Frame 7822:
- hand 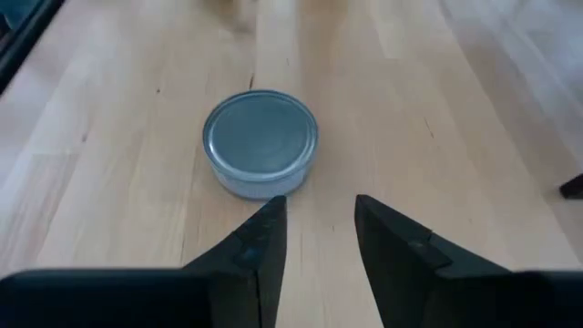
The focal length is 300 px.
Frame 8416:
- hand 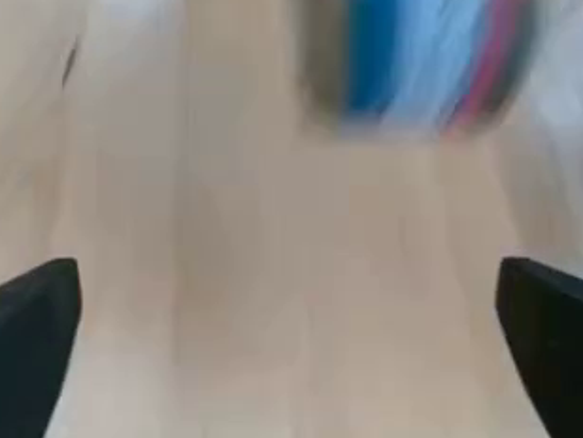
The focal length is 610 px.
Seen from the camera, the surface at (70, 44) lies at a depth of 0.259 meters.
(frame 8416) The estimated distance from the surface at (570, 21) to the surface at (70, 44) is 0.390 meters.
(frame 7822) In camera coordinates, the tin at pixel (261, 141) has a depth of 0.211 meters.
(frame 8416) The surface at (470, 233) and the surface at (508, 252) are 0.024 meters apart.
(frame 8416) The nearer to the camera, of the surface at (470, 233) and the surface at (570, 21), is the surface at (470, 233).
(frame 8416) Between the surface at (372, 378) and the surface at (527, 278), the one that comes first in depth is the surface at (527, 278).
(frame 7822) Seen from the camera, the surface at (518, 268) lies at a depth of 0.205 meters.
